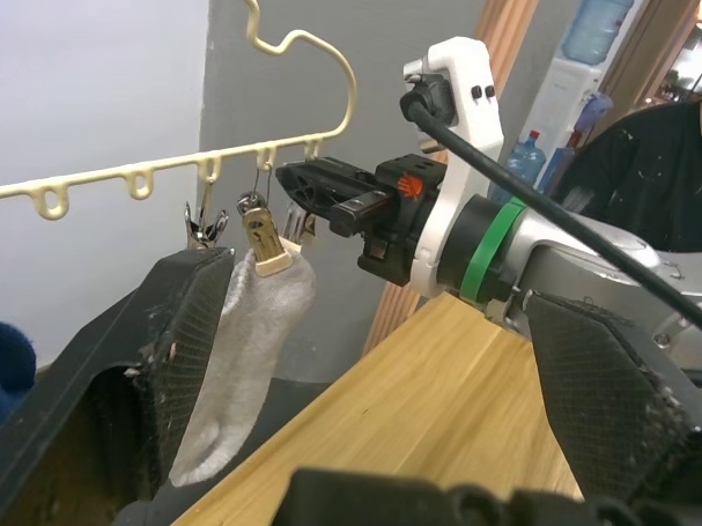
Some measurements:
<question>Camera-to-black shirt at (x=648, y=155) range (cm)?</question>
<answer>89.0</answer>
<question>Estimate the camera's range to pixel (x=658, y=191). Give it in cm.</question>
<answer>88.5</answer>
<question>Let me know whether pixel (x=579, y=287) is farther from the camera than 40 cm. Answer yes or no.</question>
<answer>no</answer>
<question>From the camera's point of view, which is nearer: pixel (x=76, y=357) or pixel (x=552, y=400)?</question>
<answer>pixel (x=76, y=357)</answer>
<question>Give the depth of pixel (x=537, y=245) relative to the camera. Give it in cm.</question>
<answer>19.4</answer>
